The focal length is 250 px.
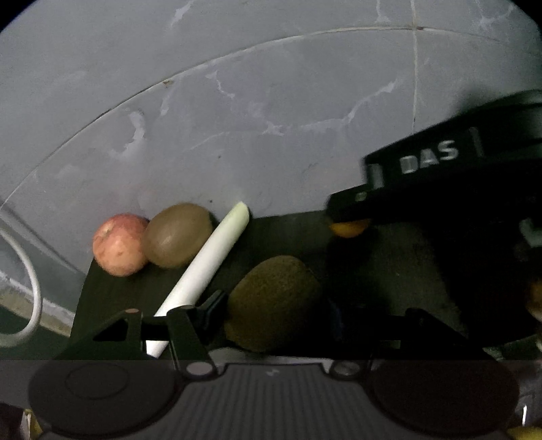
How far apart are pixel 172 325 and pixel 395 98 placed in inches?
6.45

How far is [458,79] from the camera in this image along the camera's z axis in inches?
3.86

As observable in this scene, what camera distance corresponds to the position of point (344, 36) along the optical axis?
0.094 metres

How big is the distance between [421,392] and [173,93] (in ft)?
0.583

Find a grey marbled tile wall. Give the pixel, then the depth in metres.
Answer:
(237, 102), 0.134 metres

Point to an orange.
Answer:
[349, 227]

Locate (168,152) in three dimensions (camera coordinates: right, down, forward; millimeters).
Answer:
(-79, -62, 168)

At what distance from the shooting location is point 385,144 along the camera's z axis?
152 mm

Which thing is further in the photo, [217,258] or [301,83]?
[217,258]

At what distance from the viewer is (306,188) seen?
196 mm

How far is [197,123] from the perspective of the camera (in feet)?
0.483

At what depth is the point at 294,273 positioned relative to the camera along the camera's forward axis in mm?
138

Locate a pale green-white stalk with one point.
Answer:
(210, 267)

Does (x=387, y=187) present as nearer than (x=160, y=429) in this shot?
No

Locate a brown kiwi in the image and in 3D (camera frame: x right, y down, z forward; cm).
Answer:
(271, 301), at (-0.2, 3.4, 12.8)

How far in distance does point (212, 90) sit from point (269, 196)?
0.101 meters

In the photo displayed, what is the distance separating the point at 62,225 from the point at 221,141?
29.6 cm

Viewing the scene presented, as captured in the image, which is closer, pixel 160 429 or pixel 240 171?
pixel 160 429

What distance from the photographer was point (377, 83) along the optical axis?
11.5 centimetres

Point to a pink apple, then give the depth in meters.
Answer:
(119, 245), 0.198 meters

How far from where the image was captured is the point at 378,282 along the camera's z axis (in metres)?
0.166

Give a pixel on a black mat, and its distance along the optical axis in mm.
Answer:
[112, 288], 232 mm

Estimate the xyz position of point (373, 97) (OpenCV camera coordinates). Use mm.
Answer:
(57, -81, 124)
